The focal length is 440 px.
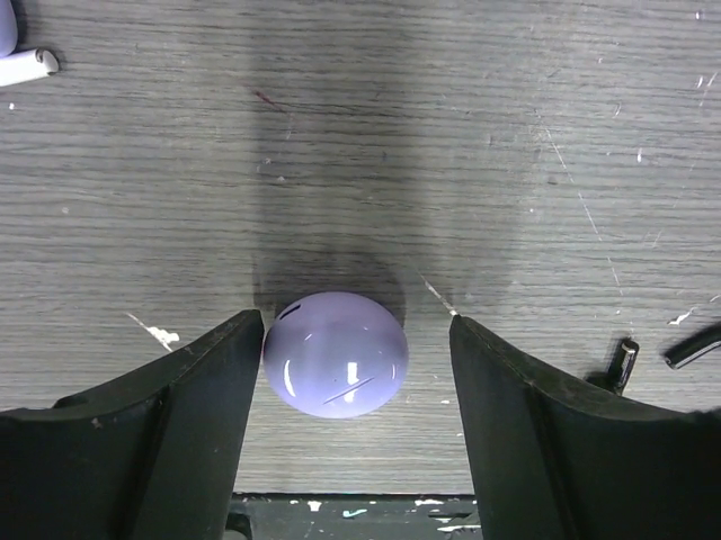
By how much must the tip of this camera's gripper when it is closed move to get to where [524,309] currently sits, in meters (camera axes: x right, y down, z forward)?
(0.061, -0.003, 0.008)

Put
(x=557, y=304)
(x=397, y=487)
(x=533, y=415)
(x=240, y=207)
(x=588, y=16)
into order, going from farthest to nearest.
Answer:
(x=397, y=487) > (x=557, y=304) > (x=240, y=207) > (x=588, y=16) > (x=533, y=415)

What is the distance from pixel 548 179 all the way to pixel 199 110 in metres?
0.101

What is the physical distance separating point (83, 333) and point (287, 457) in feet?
0.328

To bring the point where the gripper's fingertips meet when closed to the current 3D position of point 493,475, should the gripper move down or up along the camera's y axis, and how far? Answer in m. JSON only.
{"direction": "down", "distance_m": 0.030}

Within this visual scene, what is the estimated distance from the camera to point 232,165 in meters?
0.126

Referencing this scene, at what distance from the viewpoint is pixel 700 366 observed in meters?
0.175

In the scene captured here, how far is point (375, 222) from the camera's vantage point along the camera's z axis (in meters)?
0.137

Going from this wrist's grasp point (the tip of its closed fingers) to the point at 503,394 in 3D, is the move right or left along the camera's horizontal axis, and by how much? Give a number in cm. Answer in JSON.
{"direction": "right", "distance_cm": 3.3}

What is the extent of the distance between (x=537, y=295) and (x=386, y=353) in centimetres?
5.8

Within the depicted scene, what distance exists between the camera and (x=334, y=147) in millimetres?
124

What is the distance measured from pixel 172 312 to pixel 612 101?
0.151 metres

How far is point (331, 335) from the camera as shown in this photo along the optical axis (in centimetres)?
13.5

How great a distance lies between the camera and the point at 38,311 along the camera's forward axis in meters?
0.152

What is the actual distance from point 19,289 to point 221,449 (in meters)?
0.098

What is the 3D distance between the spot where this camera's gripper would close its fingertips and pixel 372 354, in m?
0.016

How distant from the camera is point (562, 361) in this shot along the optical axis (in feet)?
0.562

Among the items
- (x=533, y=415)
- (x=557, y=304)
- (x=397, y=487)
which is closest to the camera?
(x=533, y=415)

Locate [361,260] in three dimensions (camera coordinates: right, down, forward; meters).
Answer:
(0.000, -0.004, 0.144)

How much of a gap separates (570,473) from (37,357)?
181mm

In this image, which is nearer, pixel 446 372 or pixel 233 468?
pixel 233 468

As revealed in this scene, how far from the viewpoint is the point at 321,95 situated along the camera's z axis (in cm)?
11.7

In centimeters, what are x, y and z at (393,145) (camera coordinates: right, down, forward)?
(0.9, -3.6, 12.4)

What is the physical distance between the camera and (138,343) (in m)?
0.161

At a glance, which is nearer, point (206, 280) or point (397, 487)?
point (206, 280)

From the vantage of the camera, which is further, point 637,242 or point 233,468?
point 637,242

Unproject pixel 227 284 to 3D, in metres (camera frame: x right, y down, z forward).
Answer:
(-0.045, 0.004, 0.148)
